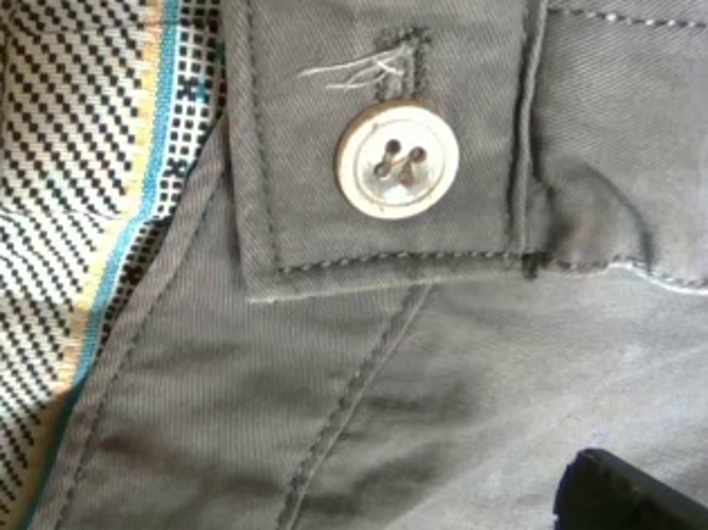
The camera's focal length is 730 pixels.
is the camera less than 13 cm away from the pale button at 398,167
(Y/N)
Y
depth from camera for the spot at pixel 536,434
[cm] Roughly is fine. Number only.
14
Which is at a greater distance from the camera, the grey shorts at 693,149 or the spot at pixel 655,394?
spot at pixel 655,394
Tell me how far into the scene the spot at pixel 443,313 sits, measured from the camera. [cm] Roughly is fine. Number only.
12
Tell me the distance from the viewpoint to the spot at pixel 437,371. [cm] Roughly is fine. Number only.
12
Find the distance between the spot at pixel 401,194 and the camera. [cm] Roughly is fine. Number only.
11
